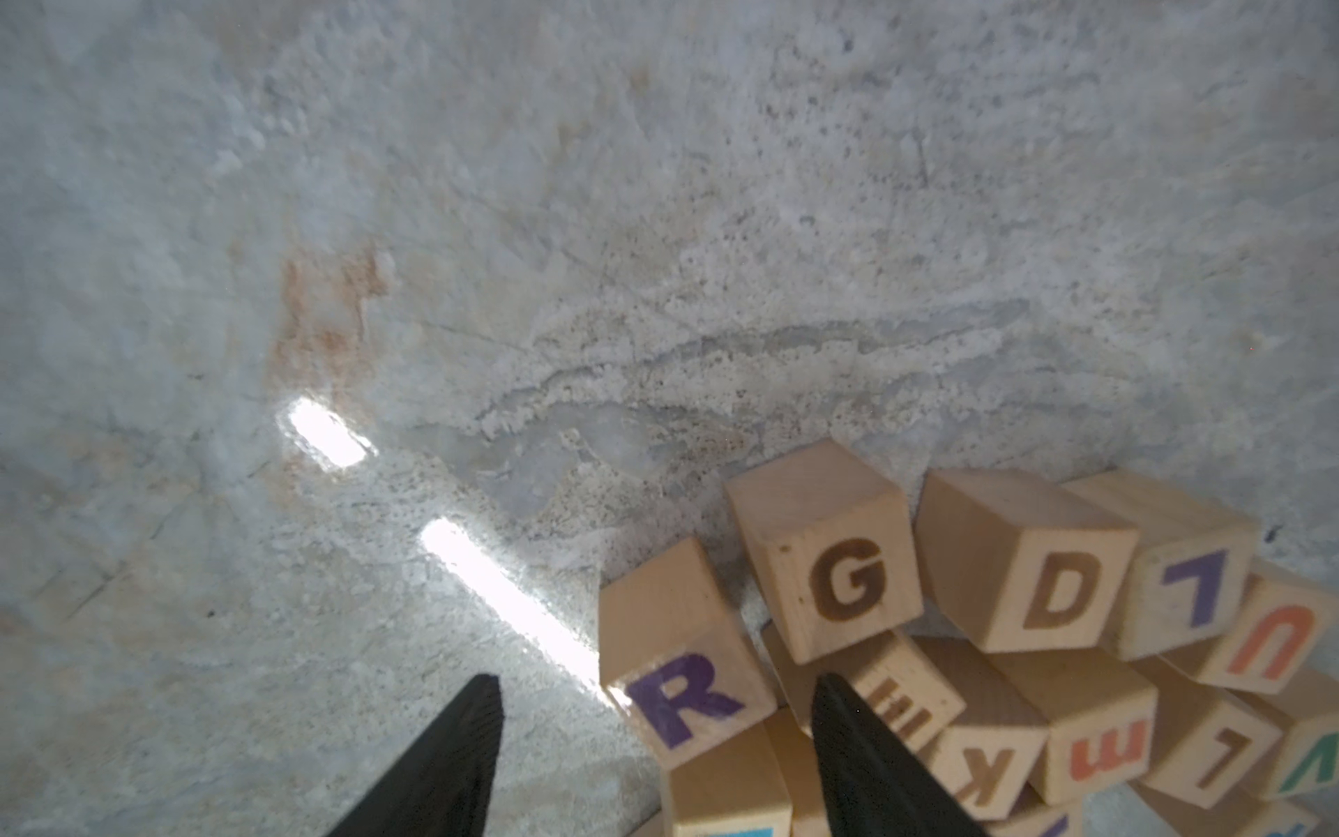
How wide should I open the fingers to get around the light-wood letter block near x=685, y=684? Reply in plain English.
roughly 3.0 cm

